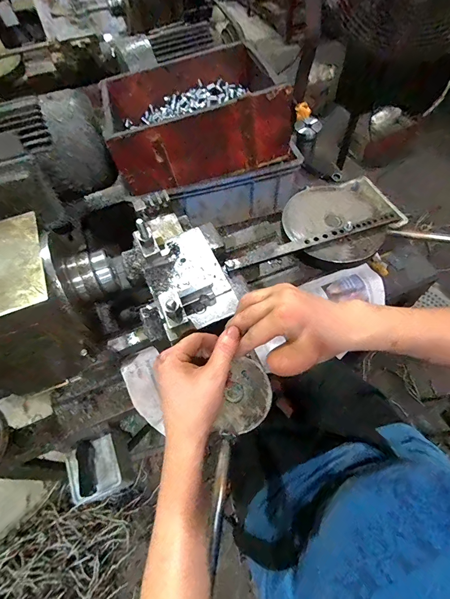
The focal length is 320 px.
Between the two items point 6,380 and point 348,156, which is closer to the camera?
point 6,380

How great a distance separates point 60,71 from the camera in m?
1.02

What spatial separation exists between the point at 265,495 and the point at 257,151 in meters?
0.65

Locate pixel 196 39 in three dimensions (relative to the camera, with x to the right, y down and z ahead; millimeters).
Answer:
(-77, -690, 846)

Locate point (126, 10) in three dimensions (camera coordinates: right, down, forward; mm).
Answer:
(-312, -918, 1013)

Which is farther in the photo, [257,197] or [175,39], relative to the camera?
[175,39]

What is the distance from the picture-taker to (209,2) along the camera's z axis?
1.06m

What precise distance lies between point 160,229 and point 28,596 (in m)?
1.11

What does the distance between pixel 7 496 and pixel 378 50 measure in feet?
9.44

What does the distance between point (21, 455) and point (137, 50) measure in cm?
95.9

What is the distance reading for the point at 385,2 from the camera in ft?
5.82

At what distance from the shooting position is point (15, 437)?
22.54 inches

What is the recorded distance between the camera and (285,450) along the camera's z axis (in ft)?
1.97

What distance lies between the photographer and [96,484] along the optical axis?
0.57 meters

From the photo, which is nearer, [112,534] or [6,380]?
[6,380]

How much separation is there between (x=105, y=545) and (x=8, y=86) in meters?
1.54

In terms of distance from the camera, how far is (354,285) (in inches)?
25.60

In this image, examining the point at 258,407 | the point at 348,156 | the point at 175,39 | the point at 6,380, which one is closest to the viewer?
the point at 258,407

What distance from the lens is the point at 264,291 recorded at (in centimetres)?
31.6

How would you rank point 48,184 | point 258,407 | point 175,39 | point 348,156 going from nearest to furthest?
point 258,407 → point 48,184 → point 175,39 → point 348,156

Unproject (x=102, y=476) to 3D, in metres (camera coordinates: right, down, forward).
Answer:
(-0.223, 0.322, 0.582)

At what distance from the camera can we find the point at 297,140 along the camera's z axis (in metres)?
0.86

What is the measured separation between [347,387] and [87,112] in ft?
2.37
